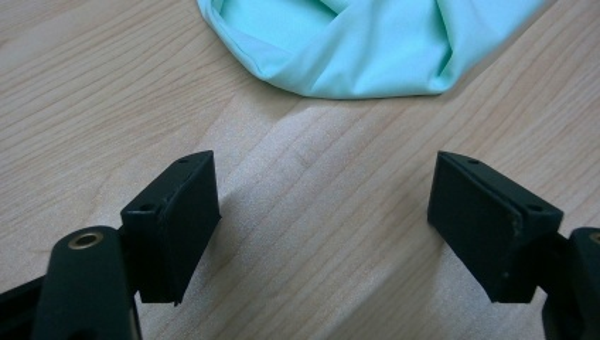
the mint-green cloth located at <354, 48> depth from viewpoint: 12.3 centimetres.
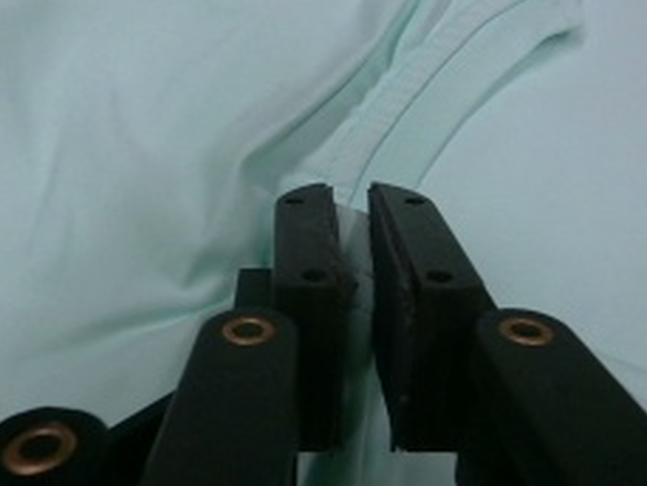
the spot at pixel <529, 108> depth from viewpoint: 11.4 centimetres.
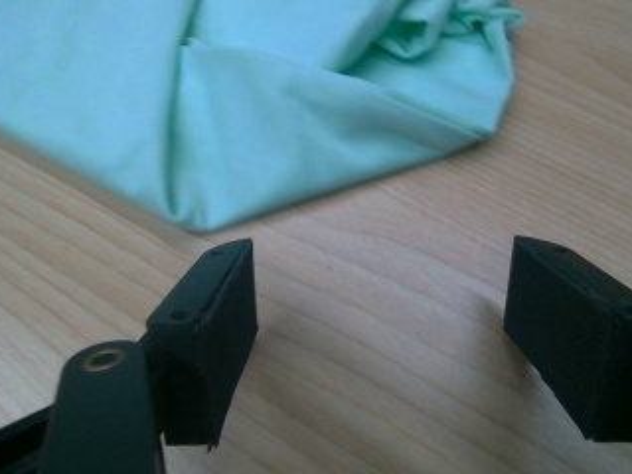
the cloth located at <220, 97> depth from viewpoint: 15.0 centimetres.
